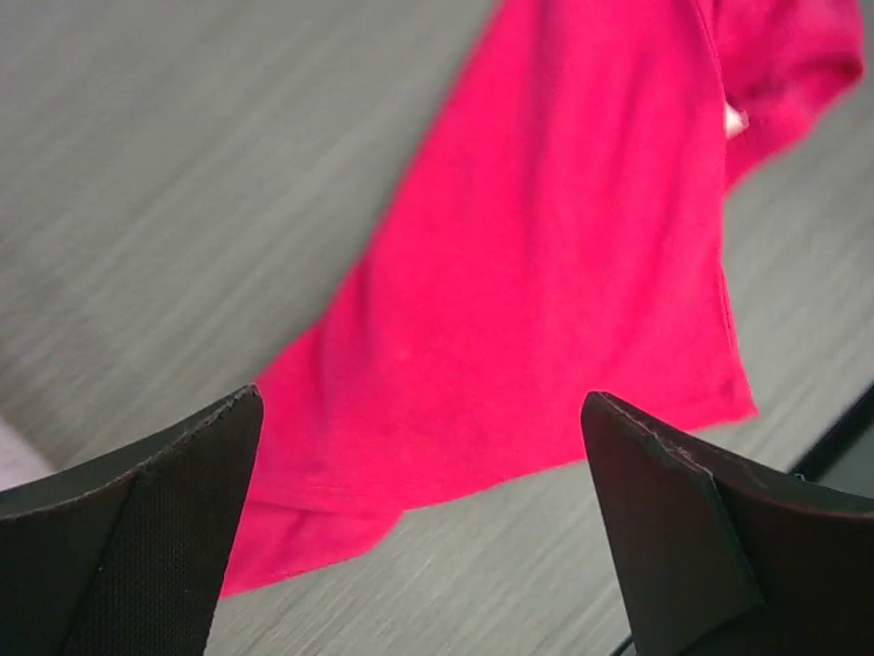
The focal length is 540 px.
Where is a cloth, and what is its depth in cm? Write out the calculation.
Position in the image: (538, 269)
Edge pixels: (393, 203), (729, 420)
Span in the image = √((729 - 393)² + (420 - 203)²) = 400 px
True span ≈ 24.3 cm
Depth = focal length · true span / span in the image = 540 · 24.3 / 400 = 32.8 cm
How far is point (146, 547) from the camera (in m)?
0.086
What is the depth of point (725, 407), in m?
0.328
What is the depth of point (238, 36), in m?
0.305
